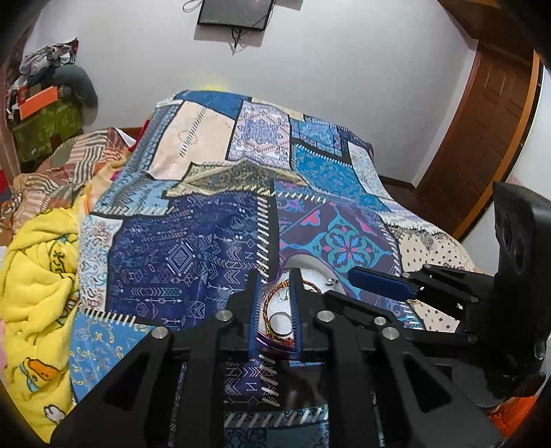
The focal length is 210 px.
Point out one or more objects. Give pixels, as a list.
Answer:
- striped brown cloth [65,172]
- crumpled yellow blanket [37,286]

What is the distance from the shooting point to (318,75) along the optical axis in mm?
1145

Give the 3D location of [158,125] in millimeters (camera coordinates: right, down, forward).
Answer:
(-291, -236, 423)

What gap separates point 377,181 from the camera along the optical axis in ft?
2.172

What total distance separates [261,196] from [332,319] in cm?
23.5

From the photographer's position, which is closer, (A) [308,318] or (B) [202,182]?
(A) [308,318]

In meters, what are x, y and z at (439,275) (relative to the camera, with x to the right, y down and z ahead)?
(0.126, 0.041, 0.124)

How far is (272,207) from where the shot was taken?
11.08 inches

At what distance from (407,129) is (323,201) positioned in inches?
71.57

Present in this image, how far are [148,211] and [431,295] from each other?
32.5 cm

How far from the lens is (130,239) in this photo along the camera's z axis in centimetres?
21.9

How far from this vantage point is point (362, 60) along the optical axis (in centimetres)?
106.3

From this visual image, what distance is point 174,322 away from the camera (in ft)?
0.557

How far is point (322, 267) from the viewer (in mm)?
204

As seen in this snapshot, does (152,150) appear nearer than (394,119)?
Yes

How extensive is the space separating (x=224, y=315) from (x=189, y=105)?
0.591m

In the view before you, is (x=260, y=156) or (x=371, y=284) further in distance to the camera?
(x=260, y=156)

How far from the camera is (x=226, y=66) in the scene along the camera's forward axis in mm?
1016
